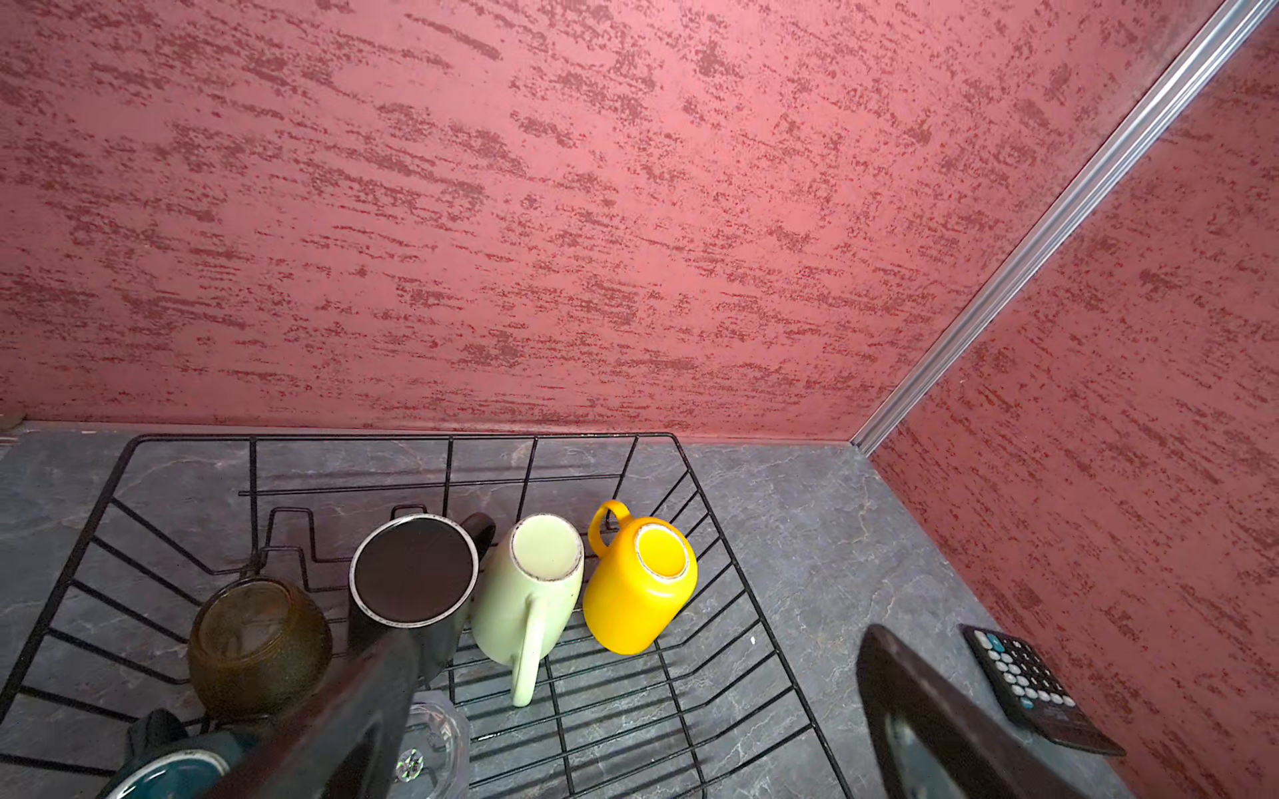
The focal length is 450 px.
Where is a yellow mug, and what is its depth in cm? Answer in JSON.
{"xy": [641, 582], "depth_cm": 36.5}
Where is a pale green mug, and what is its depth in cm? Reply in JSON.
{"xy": [533, 589], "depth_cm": 32.2}
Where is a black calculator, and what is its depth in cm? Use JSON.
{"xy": [1030, 683], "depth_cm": 58.1}
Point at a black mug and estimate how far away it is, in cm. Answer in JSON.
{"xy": [414, 570], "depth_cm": 30.3}
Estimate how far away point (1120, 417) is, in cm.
61.9
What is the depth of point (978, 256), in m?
0.687
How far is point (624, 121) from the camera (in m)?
0.401
